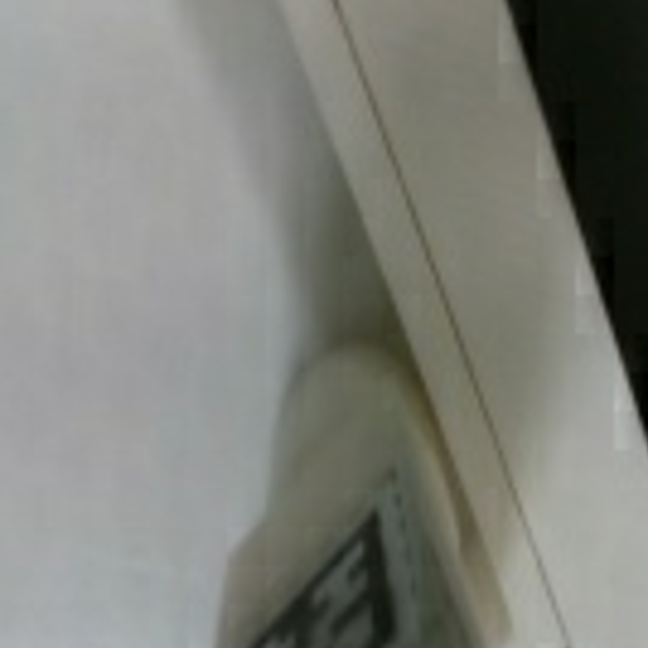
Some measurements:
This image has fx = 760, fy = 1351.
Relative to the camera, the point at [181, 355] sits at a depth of fourteen centimetres.
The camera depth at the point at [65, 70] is fourteen centimetres.
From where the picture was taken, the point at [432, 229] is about eleven centimetres away.
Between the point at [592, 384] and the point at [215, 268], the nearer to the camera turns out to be the point at [592, 384].
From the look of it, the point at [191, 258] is fourteen centimetres from the camera.
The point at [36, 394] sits fourteen centimetres from the camera.
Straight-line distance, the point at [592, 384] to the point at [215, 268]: seven centimetres.
